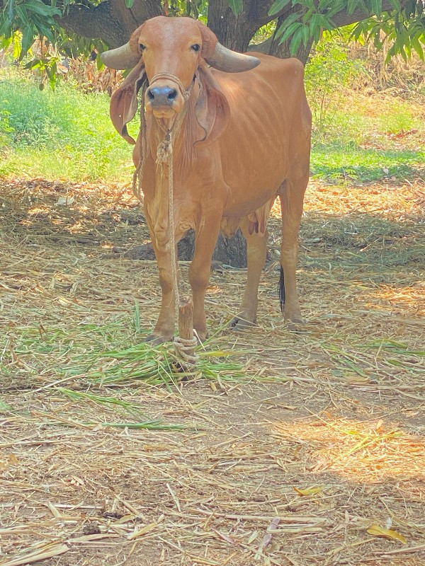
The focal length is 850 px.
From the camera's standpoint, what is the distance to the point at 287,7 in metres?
6.64

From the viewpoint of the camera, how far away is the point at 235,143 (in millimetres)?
5293

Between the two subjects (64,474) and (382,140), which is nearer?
(64,474)

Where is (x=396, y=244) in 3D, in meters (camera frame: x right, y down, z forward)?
(1.83, -0.38, 8.48)

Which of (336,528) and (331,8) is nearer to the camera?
(336,528)

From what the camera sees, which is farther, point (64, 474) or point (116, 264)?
point (116, 264)

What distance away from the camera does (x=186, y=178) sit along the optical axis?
490 cm

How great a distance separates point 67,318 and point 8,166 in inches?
226

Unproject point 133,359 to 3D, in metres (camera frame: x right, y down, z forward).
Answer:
(-0.44, 0.42, 4.72)

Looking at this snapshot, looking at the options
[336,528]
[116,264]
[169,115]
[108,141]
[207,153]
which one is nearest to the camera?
[336,528]

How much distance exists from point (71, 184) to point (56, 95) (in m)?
6.05

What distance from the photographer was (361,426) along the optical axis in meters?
4.04

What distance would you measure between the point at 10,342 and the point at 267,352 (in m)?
1.52

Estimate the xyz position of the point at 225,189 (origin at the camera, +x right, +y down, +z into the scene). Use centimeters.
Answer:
(8, -56, 512)

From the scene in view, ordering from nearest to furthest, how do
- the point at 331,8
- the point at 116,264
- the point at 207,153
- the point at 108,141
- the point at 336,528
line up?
1. the point at 336,528
2. the point at 207,153
3. the point at 331,8
4. the point at 116,264
5. the point at 108,141

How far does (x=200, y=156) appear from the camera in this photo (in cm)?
491

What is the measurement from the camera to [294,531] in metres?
2.95

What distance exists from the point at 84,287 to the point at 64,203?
3268 mm

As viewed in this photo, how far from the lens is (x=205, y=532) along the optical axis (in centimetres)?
293

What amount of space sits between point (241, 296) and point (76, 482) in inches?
136

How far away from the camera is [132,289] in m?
6.51

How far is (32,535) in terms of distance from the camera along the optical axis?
2844 mm

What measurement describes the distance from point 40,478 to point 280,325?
2.79m
